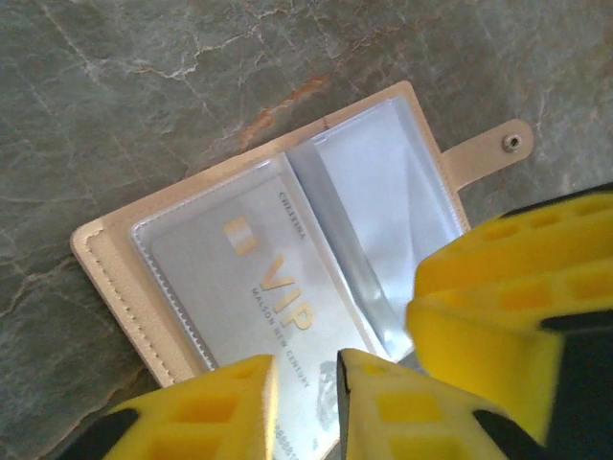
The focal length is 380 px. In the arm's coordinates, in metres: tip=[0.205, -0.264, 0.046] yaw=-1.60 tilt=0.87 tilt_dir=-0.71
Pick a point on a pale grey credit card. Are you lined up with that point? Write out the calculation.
Pale grey credit card: at (257, 278)
Where the gripper would land if it went straight down: (250, 356)
Error right in the image ≈ 0.002 m
Error up in the image ≈ 0.025 m
Image right, in the arm's axes = (cos(yaw), sin(yaw)) = (cos(-1.60), sin(-1.60)) = (-0.029, -1.000)
Image up, in the arm's axes = (-sin(yaw), cos(yaw)) = (1.000, -0.029)
Move = error right × image right + error up × image up = 0.002 × (-0.029, -1.000) + 0.025 × (1.000, -0.029) = (0.025, -0.003) m
Target = tip + move = (0.205, -0.264) + (0.025, -0.003) = (0.230, -0.267) m
Distance to move = √(0.025² + (-0.003)²) = 0.025 m
Lined up (within 0.02 m)? 0.025 ≥ 0.02, so no
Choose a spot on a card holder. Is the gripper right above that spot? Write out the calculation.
Card holder: at (103, 257)
Where the gripper would land if it went straight down: (250, 356)
Error right in the image ≈ -0.043 m
Error up in the image ≈ 0.030 m
Image right, in the arm's axes = (cos(yaw), sin(yaw)) = (cos(-1.60), sin(-1.60)) = (-0.029, -1.000)
Image up, in the arm's axes = (-sin(yaw), cos(yaw)) = (1.000, -0.029)
Move = error right × image right + error up × image up = -0.043 × (-0.029, -1.000) + 0.030 × (1.000, -0.029) = (0.031, 0.042) m
Target = tip + move = (0.205, -0.264) + (0.031, 0.042) = (0.236, -0.222) m
Distance to move = √(0.031² + 0.042²) = 0.052 m
Lined up (within 0.02 m)? 0.052 ≥ 0.02, so no
